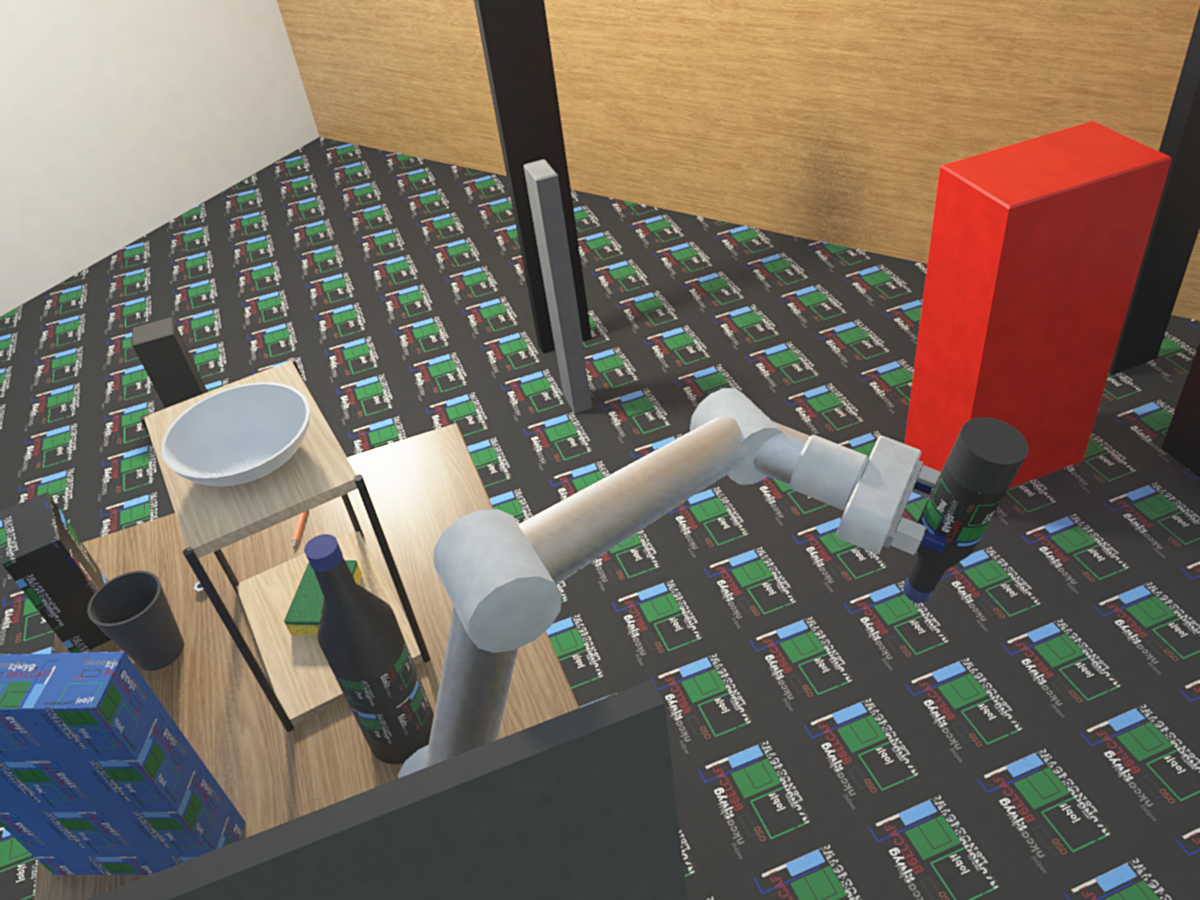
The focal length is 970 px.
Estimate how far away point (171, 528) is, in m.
1.35
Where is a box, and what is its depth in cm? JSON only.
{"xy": [102, 770], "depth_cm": 83.5}
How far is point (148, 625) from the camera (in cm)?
111.4
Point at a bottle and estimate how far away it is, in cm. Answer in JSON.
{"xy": [369, 658], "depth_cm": 91.7}
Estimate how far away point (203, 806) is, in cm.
92.1
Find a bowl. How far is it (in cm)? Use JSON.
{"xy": [237, 434], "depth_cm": 100.8}
